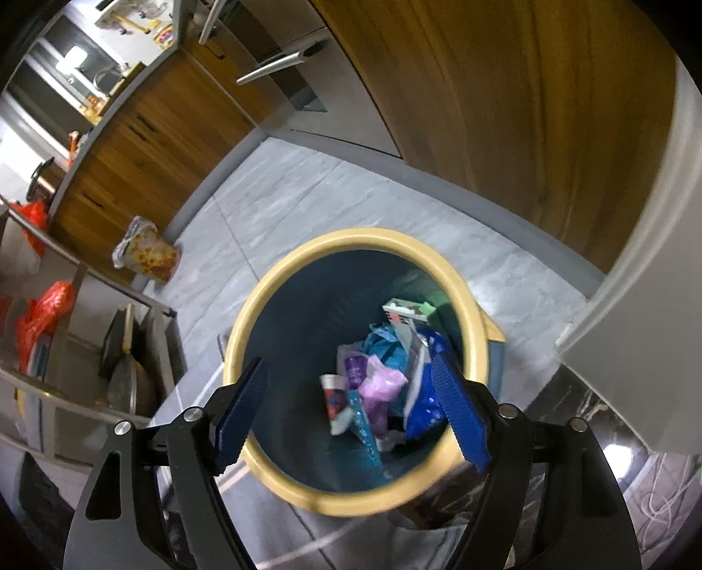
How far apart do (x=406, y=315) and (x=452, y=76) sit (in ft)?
0.98

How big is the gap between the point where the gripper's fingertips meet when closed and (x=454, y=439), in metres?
0.09

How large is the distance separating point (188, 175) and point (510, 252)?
4.674 ft

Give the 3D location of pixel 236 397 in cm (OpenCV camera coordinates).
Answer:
(-4.0, 3.8, 8.3)

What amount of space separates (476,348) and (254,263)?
741 millimetres

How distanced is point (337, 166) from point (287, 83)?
32.7 cm

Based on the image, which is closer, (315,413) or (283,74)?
(315,413)

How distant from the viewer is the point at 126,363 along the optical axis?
0.54 metres

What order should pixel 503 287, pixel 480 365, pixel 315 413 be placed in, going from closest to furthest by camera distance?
pixel 480 365 < pixel 315 413 < pixel 503 287

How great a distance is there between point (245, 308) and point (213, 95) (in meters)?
1.30

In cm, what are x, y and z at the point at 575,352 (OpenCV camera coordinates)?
(30.4, 8.5, 26.5)

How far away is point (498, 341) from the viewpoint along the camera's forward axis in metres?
0.17

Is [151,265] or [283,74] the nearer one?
[283,74]

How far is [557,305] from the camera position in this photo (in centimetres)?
36.1

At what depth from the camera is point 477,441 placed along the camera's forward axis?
0.217ft

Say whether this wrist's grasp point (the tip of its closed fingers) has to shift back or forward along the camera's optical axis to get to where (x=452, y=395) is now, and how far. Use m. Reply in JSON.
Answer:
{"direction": "back", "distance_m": 0.038}

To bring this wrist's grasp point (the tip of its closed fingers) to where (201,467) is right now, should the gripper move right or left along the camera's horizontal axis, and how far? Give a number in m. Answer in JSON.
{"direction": "left", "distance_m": 0.040}

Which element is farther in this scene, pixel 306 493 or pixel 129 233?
pixel 129 233

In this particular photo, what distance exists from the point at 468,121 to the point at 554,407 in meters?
0.43

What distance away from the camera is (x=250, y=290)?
2.416ft

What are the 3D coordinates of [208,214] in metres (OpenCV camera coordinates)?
(-0.715, -0.374, 1.174)

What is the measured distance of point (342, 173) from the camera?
2.540ft

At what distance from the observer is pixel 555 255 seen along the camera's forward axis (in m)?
0.35

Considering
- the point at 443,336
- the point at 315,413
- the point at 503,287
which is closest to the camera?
the point at 443,336

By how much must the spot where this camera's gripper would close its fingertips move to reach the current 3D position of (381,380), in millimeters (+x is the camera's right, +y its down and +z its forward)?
(36, 77, 194)

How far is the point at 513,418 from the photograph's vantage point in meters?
0.07

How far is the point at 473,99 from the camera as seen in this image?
237mm
